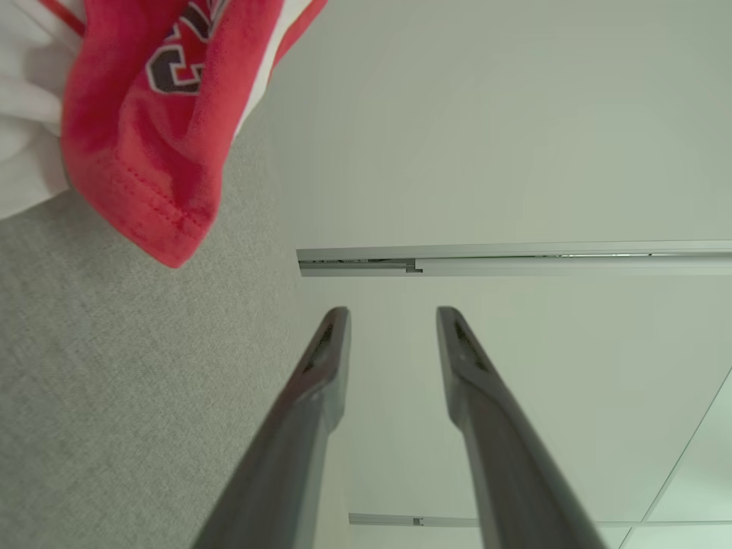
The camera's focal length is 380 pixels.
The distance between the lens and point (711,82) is 50.2 cm.
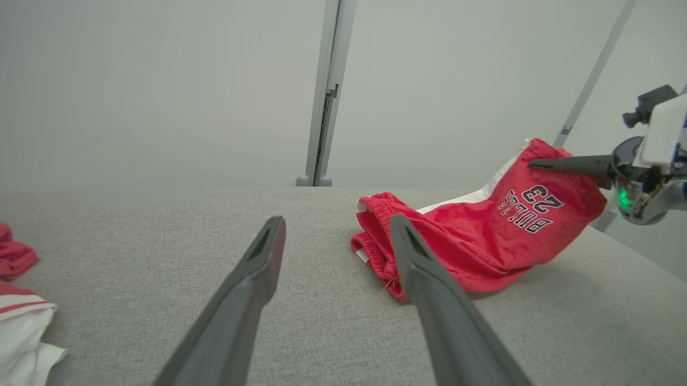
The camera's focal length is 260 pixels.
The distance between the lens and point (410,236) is 9.0 cm.
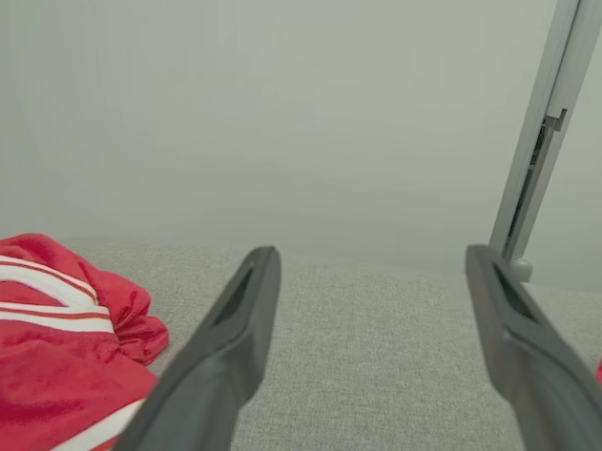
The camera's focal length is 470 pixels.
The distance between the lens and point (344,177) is 73.4 cm.
